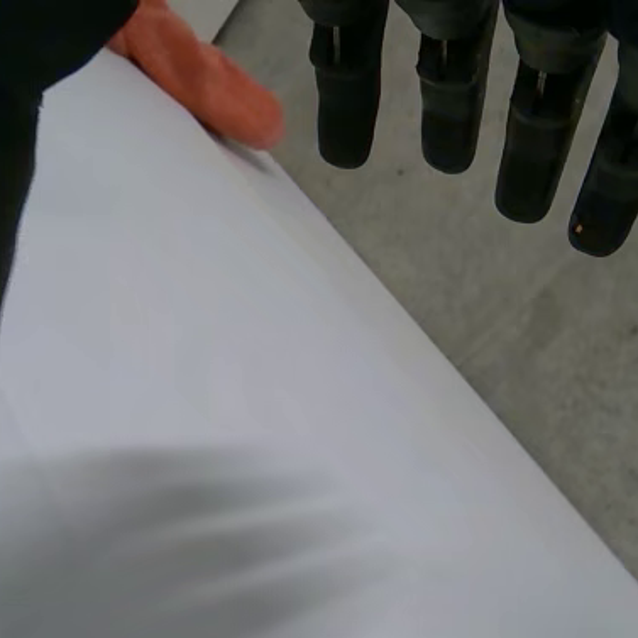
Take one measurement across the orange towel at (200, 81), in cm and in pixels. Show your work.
Actual size ~ 6.7 cm
Endpoints: (182, 104), (223, 54)
Size in the image = sqrt((223 - 182)**2 + (104 - 54)**2) = 65 px
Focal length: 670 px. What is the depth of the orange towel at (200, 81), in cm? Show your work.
Depth = focal length * actual size / size in the image = 670 * 6.7 / 65 = 69.1 cm
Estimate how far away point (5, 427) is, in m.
0.21
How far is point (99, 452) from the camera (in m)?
0.24
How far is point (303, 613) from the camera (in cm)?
25.1
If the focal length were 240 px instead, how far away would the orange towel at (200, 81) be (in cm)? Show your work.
Depth = focal length * actual size / size in the image = 240 * 6.7 / 65 = 24.7 cm
